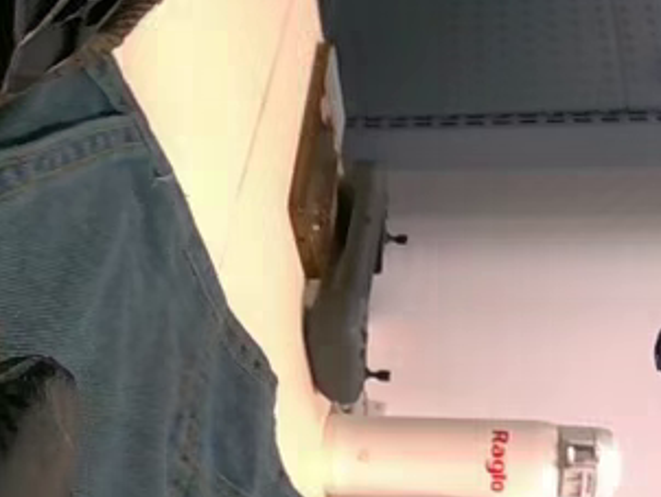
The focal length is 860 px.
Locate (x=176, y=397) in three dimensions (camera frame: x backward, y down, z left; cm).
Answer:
(-33.3, 5.9, 6.1)

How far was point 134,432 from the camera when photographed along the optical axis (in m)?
0.29

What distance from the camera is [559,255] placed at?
3.062 feet

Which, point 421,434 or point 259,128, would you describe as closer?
point 259,128

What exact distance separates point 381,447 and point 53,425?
59.4cm

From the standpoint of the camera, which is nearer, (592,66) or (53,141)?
(53,141)

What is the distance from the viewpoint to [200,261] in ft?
1.19

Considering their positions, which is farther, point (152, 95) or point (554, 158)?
point (554, 158)

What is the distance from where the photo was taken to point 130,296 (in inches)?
11.65

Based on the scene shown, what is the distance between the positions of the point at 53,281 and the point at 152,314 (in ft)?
0.22

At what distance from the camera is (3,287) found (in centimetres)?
22.6

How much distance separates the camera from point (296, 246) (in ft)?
1.98

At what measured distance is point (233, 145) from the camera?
0.47 metres

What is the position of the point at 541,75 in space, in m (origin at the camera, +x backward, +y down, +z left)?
(-0.910, -0.176, -0.216)

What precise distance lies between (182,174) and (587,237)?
2.145ft

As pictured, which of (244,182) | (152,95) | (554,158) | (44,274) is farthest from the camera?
(554,158)

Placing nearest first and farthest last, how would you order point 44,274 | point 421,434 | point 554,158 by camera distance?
point 44,274 < point 421,434 < point 554,158

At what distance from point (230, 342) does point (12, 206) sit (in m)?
0.19

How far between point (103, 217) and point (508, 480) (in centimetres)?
44.6

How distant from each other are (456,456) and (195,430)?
1.096ft

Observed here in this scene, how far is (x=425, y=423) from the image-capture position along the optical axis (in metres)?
0.67

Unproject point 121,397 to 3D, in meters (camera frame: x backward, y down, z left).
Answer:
(-0.288, 0.051, 0.072)

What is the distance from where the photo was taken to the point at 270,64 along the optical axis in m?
0.55
